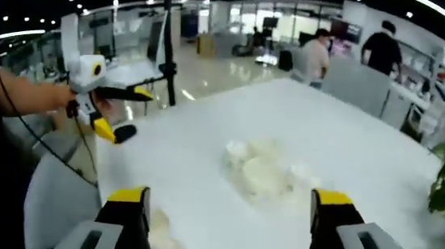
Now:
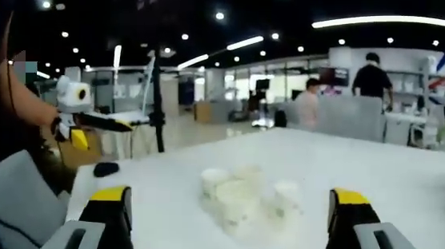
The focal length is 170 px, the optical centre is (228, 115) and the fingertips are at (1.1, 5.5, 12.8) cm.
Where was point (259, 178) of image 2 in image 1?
[276, 152]
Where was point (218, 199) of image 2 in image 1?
[243, 174]
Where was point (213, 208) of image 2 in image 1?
[235, 178]
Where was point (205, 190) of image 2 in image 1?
[229, 162]
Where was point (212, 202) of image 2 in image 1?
[235, 172]
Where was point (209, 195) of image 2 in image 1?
[232, 166]
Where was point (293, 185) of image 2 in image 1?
[304, 166]
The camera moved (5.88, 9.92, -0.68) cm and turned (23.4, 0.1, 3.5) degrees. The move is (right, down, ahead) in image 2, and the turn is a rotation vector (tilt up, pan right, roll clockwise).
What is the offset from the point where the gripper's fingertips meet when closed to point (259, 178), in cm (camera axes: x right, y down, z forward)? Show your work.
In image 1: (276, 152)
Lens distortion: small
Corrected for the turn = (276, 152) rotated by (-23.4, -0.1, -3.5) degrees = (290, 233)
Disparity in y = 233 - 178 = 55 px
Pixels from centre = 233 - 115 = 118 px
Depth = (focal length * move down - pixels from centre * move ahead) / disparity = (170 * 9.92 - 118 * (-0.68)) / 55 = (1686.4 - (-80.24)) / 55 = 1766.64 / 55 = 32.1 cm
Right of the camera ~ 6.3 cm
Down from the camera ~ 12.6 cm
From the fingertips = (right, down, depth) - fingertips = (6.3, 12.6, 32.1) - (1.1, 5.5, 12.8) = (5.2, 7.1, 19.3) cm
Between the fingers? no
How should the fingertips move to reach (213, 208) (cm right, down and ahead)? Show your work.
In image 1: (235, 178)
Lens distortion: too large to triangulate
Estimated depth ~ 32.2 cm
Right of the camera ~ -3.3 cm
Down from the camera ~ 19.8 cm
From the fingertips = (right, down, depth) - fingertips = (-3.3, 19.8, 32.2) - (1.1, 5.5, 12.8) = (-4.4, 14.3, 19.4) cm
Between the fingers? no
